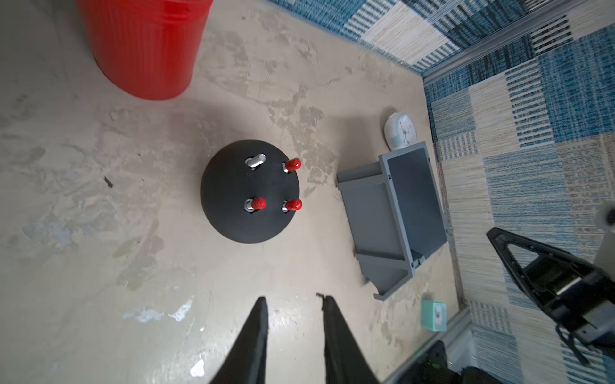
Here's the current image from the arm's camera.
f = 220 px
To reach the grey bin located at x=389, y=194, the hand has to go right.
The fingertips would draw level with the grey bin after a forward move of 23.7 centimetres.
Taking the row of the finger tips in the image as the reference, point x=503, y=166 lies above it.
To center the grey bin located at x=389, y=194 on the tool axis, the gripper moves 14.6 centimetres to the right and 7.6 centimetres down.
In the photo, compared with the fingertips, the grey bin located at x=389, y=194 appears higher.
